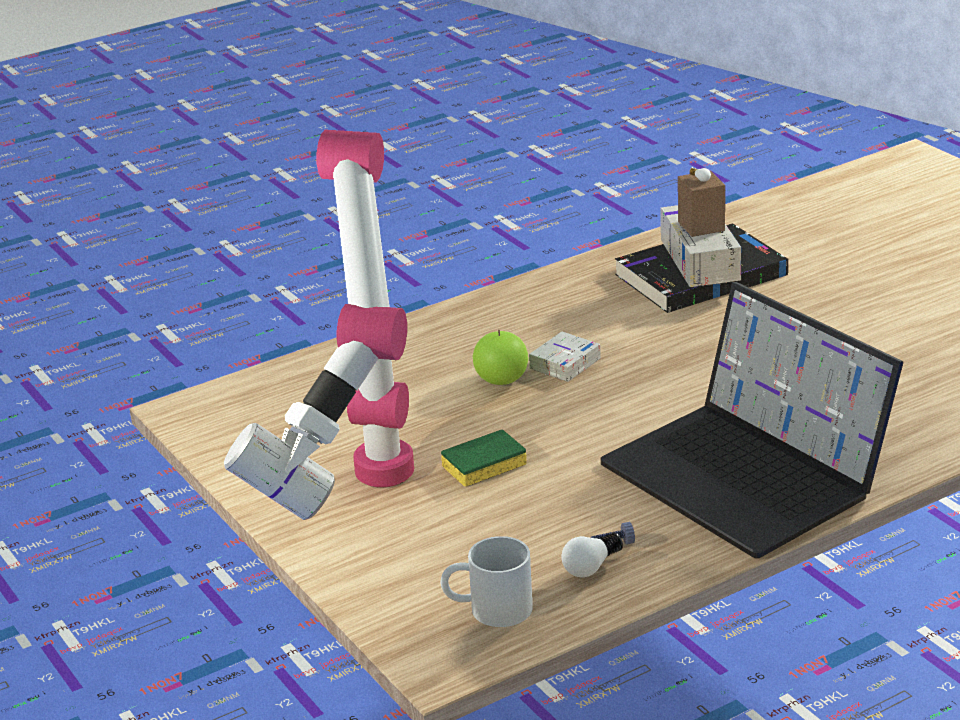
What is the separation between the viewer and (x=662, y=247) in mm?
3251

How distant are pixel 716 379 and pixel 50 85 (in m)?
4.303

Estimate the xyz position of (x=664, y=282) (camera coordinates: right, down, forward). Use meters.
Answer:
(0.297, -0.125, 3.143)

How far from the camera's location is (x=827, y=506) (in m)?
2.604

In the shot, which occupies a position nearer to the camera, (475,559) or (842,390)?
(475,559)

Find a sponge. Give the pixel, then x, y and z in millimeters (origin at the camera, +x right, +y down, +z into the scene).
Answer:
(483, 457), at (5, 136, 2728)

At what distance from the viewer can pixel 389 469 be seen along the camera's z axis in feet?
8.876

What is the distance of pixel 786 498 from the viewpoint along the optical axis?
8.614 ft

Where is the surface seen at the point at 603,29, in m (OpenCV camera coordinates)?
(0.424, -1.135, 6.705)

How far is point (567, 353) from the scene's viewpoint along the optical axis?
9.733ft

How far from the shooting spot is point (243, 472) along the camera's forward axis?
7.607 ft

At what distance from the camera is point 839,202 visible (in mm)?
3431

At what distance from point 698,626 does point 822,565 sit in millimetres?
330

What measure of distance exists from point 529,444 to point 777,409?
0.356 metres

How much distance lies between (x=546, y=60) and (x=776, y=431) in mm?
3987

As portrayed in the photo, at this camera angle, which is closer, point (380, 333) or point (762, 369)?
point (380, 333)

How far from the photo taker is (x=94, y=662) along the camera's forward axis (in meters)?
3.879

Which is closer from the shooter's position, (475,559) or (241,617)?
(475,559)

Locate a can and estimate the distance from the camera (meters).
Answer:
(270, 475), 2.318 meters
